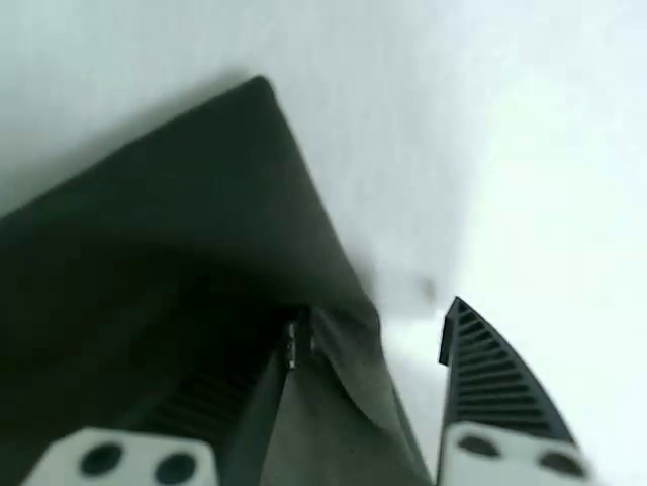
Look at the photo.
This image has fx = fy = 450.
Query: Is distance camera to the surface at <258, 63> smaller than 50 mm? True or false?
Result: False.
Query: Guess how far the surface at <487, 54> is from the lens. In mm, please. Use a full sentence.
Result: Seen from the camera, the surface at <487, 54> lies at a depth of 116 mm.
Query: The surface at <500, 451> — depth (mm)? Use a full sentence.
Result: In this image, the depth of the surface at <500, 451> is roughly 73 mm.
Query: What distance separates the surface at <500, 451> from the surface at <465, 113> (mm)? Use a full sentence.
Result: The estimated distance from the surface at <465, 113> to the surface at <500, 451> is 82 mm.
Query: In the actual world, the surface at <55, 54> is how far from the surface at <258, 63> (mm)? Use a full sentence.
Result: The distance from the surface at <55, 54> to the surface at <258, 63> is 46 mm.
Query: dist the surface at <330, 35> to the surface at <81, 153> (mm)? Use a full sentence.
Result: The real-world distance between the surface at <330, 35> and the surface at <81, 153> is approximately 67 mm.
